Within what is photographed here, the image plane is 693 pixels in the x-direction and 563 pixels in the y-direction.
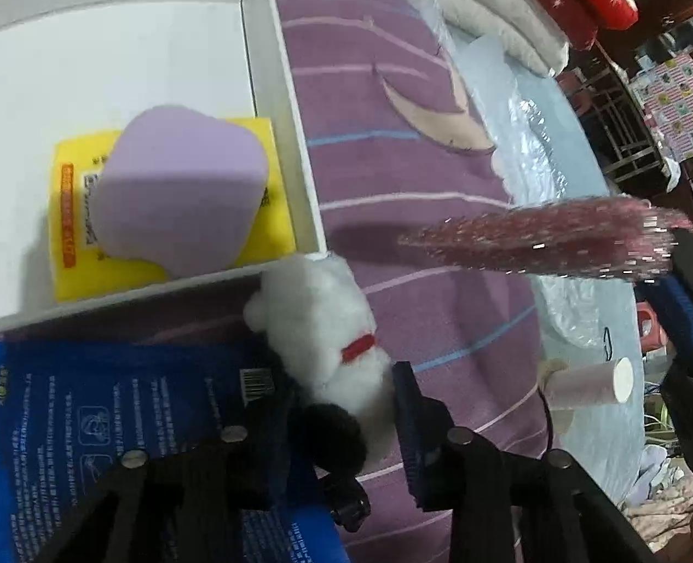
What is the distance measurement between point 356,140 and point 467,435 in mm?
153

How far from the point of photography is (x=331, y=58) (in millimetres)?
165

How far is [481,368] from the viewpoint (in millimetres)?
163

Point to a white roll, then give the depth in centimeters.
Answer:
(588, 387), 27.1 centimeters

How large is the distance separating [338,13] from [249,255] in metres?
0.174

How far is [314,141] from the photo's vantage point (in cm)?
16.5

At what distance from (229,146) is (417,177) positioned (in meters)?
0.109

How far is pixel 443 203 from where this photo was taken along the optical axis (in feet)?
0.606

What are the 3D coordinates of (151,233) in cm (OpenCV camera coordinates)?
(-6.5, -1.6, 9.9)

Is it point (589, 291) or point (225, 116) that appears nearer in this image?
point (225, 116)

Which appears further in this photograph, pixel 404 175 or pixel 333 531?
pixel 404 175

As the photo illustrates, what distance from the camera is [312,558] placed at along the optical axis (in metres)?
0.084

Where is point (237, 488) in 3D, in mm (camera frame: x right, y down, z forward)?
(-24, 47, 63)

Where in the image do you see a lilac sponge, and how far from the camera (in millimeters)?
(179, 199), 100 millimeters

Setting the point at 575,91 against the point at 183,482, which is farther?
the point at 575,91

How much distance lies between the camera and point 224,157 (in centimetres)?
10.8

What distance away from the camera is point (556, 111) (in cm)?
64.9

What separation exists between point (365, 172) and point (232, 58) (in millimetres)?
102

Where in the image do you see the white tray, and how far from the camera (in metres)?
(288,91), 0.131 metres

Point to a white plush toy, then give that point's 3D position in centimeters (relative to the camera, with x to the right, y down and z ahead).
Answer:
[320,325], at (-0.8, 1.4, 10.6)

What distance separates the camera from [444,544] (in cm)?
14.8

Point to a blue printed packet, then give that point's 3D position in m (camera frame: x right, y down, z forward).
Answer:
(117, 419), at (-0.070, 0.042, 0.080)
